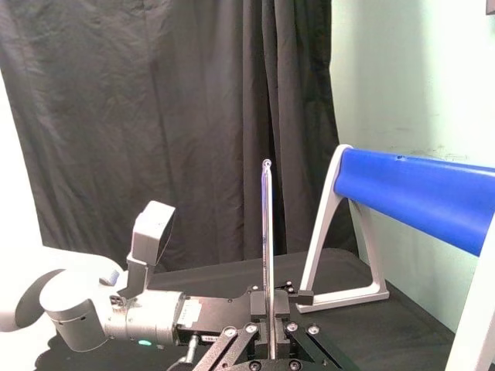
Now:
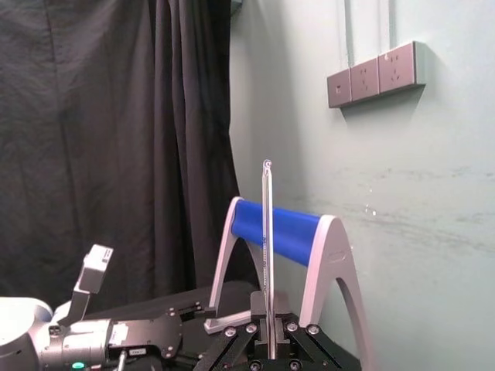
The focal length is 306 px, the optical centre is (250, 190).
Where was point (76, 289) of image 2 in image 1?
[129, 258]
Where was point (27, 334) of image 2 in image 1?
[90, 300]
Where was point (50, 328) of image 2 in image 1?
[111, 297]
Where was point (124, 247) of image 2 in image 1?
[214, 202]
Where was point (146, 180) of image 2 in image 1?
[235, 132]
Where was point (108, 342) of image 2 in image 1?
[177, 321]
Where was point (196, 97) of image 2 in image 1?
[290, 28]
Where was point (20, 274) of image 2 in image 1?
[126, 222]
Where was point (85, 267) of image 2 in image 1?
[136, 232]
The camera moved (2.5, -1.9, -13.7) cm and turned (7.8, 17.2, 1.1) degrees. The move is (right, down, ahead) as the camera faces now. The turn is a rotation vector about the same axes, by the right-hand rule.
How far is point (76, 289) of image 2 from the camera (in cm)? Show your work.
In image 1: (129, 258)
Lens distortion: small
With the camera's turn undone = (129, 258) rotated by (-7.8, -17.2, -1.1) degrees = (-3, 326)
Shift in x = -3 - 76 = -79 px
Pixels from centre = -3 - 250 = -253 px
Depth = (focal length * move right - pixels from centre * move ahead) / shift = (306 * 2.5 - (-253) * (-13.7)) / (-79) = (765 - 3466.1) / (-79) = -2701.1 / (-79) = 34.2 cm
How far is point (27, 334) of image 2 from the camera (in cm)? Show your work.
In image 1: (90, 300)
Lens distortion: small
With the camera's turn undone = (90, 300) rotated by (-7.8, -17.2, -1.1) degrees = (-70, 392)
Shift in x = -70 - 27 = -97 px
Pixels from centre = -70 - 250 = -320 px
Depth = (focal length * move right - pixels from centre * move ahead) / shift = (306 * 2.5 - (-320) * (-13.7)) / (-97) = (765 - 4384) / (-97) = -3619 / (-97) = 37.3 cm
